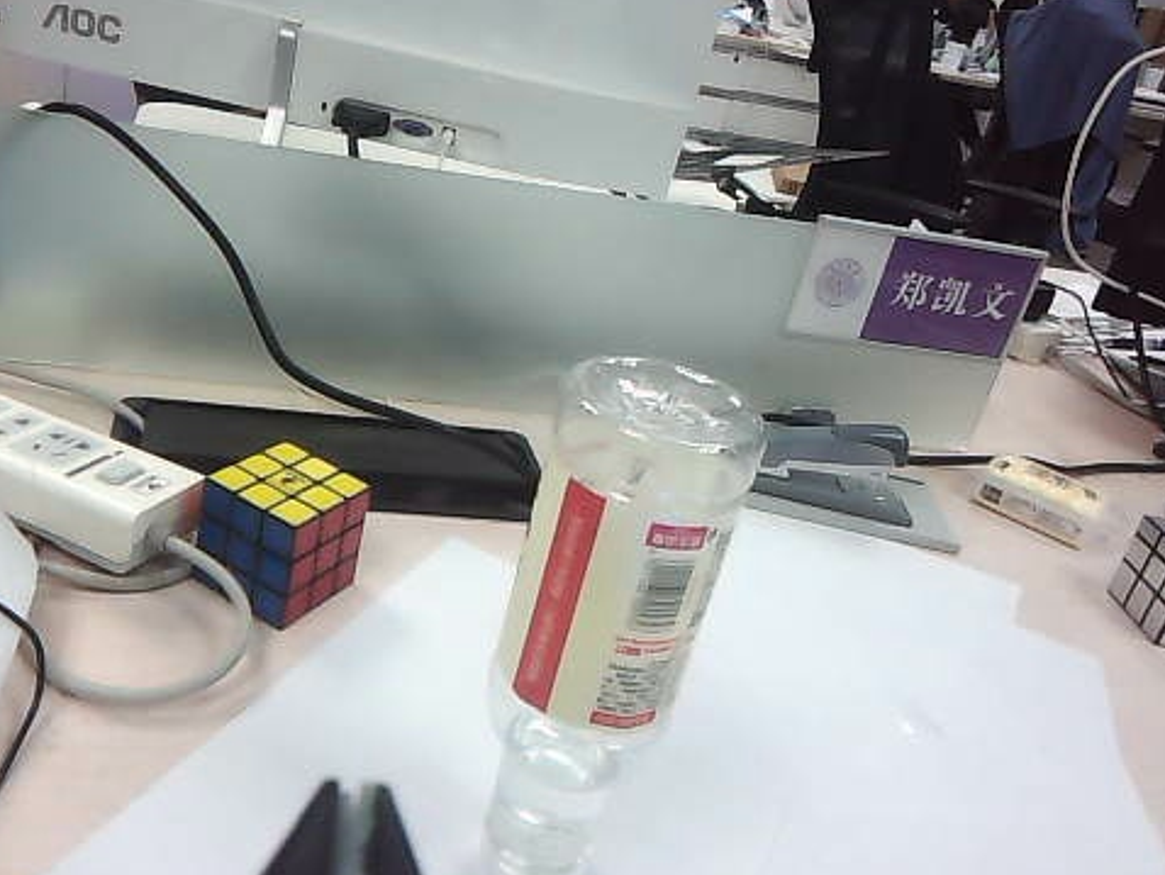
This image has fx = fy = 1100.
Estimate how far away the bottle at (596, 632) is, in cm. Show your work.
True span ≈ 5.9 cm
Opposite edges: (508, 610), (687, 655)
Span in pixels = sqrt((687 - 508)^2 + (655 - 610)^2) = 185 px
Depth = focal length * true span / span in pixels = 1100 * 5.9 / 185 = 35.1 cm
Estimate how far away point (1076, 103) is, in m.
3.104
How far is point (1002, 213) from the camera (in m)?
2.644
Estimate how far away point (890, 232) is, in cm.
76.6
